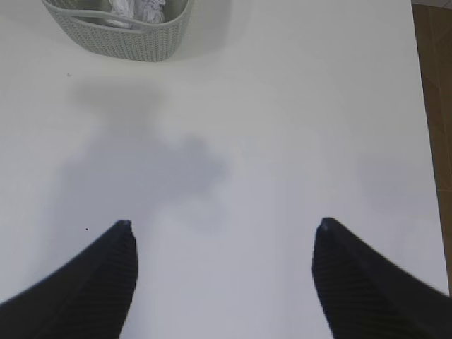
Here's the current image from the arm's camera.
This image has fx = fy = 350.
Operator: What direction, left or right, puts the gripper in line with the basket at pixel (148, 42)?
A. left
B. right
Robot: A
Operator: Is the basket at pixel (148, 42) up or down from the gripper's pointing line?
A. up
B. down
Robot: A
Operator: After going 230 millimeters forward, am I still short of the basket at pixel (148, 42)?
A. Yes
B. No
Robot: A
